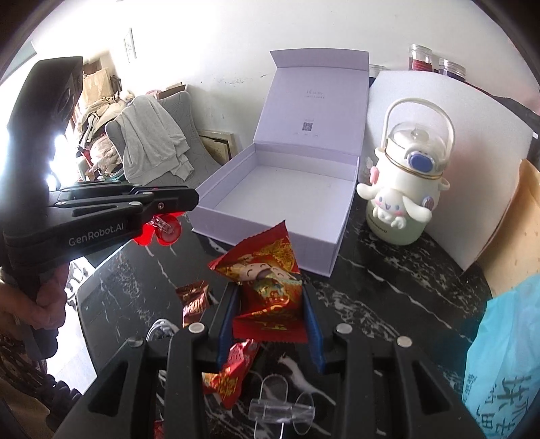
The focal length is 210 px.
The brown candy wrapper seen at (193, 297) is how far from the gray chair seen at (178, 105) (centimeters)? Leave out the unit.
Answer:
97.6
